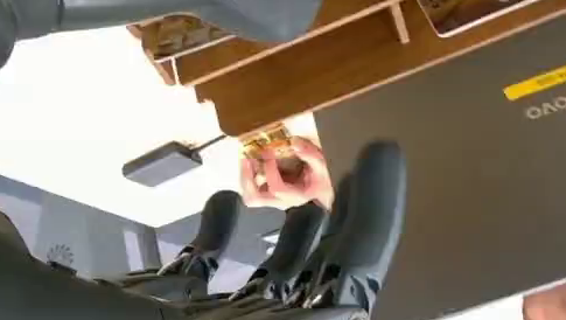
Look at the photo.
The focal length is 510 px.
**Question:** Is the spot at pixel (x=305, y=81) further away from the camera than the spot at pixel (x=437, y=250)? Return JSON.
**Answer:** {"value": false}

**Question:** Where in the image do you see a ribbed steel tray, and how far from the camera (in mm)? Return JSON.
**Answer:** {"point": null, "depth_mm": null}

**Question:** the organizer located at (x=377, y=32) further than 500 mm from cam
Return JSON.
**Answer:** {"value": false}

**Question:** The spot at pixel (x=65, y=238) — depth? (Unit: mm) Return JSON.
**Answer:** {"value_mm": 1456}

